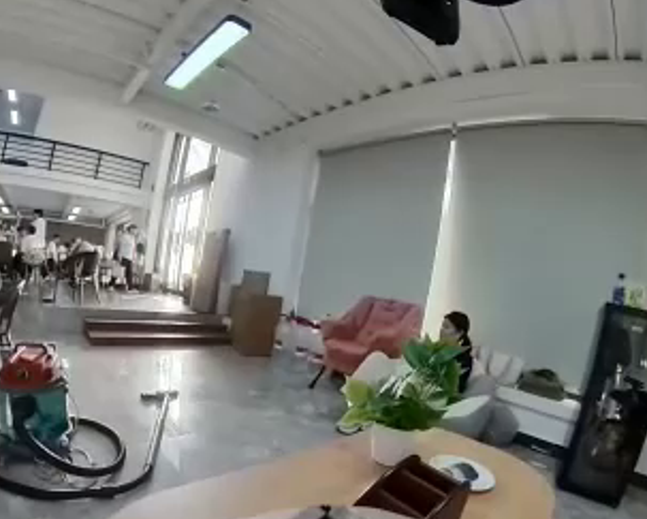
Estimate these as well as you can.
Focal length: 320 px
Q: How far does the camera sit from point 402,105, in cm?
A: Roughly 310 cm.
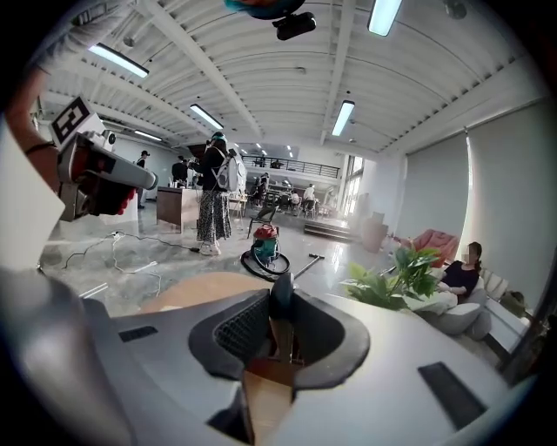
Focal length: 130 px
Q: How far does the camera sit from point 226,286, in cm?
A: Roughly 45 cm.
